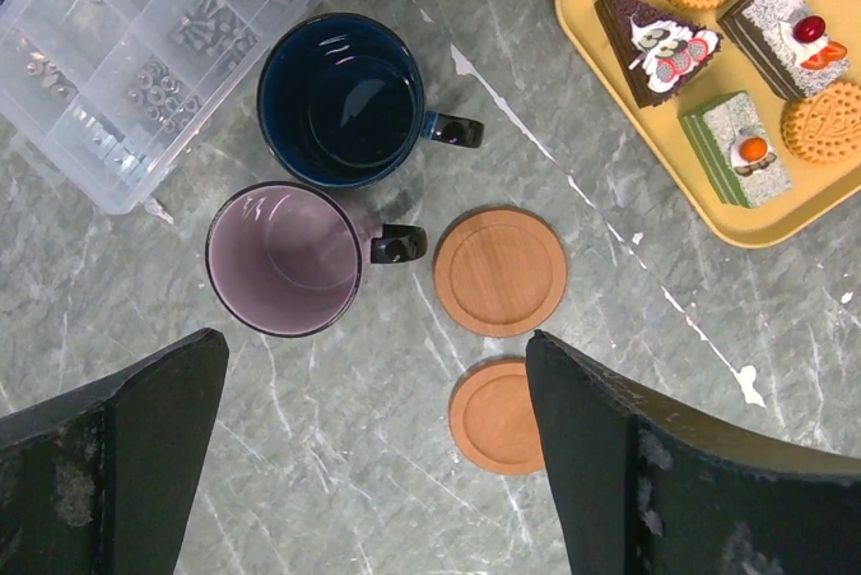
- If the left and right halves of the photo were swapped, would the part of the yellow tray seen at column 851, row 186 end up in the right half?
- No
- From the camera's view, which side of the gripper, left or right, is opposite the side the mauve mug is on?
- Right
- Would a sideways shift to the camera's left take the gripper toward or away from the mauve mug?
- Toward
